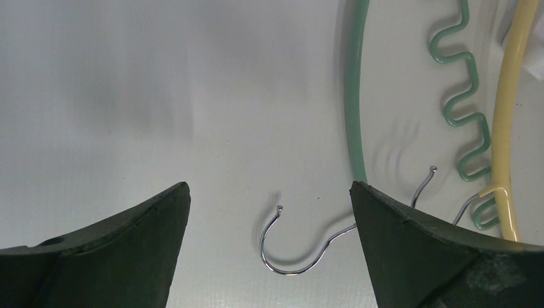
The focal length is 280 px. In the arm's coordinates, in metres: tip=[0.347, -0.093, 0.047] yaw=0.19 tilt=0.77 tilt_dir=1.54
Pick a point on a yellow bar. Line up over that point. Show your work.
Yellow bar: pixel (510, 68)
Where the gripper would land: (259, 173)
Gap right in the picture ≈ 0.178 m
Gap up in the picture ≈ 0.072 m
Picture right, in the arm's axes = (cos(yaw), sin(yaw)) = (cos(0.19), sin(0.19)) = (0.982, 0.189)
Picture up, in the arm's axes = (-sin(yaw), cos(yaw)) = (-0.189, 0.982)
Move = gap right · picture right + gap up · picture up = 0.178 · (0.982, 0.189) + 0.072 · (-0.189, 0.982) = (0.161, 0.104) m
Goal = tip + move = (0.347, -0.093) + (0.161, 0.104) = (0.508, 0.011) m
Length of the move = √(0.161² + 0.104²) = 0.192 m
Lined up already (within 0.02 m)? 0.192 ≥ 0.02, so no
